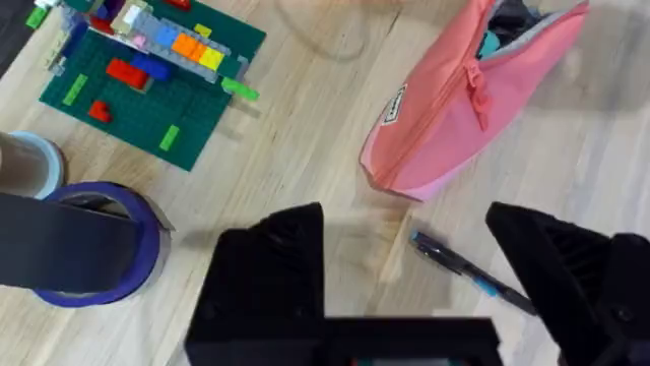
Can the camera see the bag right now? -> yes
